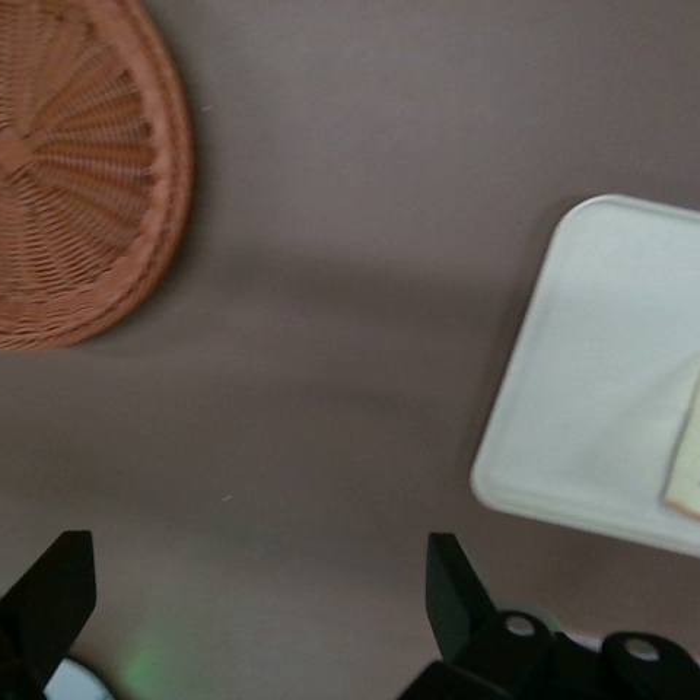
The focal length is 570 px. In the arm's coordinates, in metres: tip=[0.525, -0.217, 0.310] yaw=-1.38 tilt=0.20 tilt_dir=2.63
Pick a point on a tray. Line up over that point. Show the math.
Tray: at (595, 365)
Going straight down, the gripper lands at: (337, 304)
Error right in the image ≈ 0.204 m
Error up in the image ≈ -0.047 m
Image right, in the arm's axes = (cos(yaw), sin(yaw)) = (cos(-1.38), sin(-1.38)) = (0.190, -0.982)
Image up, in the arm's axes = (-sin(yaw), cos(yaw)) = (0.982, 0.190)
Move = error right * image right + error up * image up = 0.204 * (0.190, -0.982) + (-0.047) * (0.982, 0.190) = (-0.007, -0.209) m
Goal = tip + move = (0.525, -0.217) + (-0.007, -0.209) = (0.518, -0.426) m
Distance to move = sqrt((-0.007)^2 + (-0.209)^2) = 0.209 m
Already lined up (within 0.02 m)? 0.209 >= 0.02, so no
